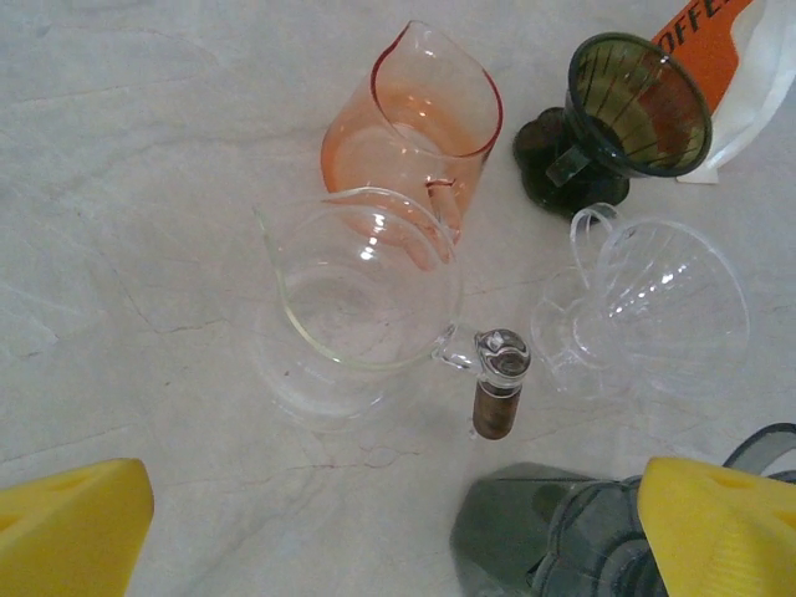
Prompt: The arm nudges the orange carafe at (417,118) directly toward the dark green dripper at (628,112). In which image direction does the orange carafe at (417,118) move, right or left?
Response: right

Prompt: Suppose the robot picks up the dark green dripper at (628,112), then the orange carafe at (417,118). Which way does its hand move between the picks, right or left?
Response: left

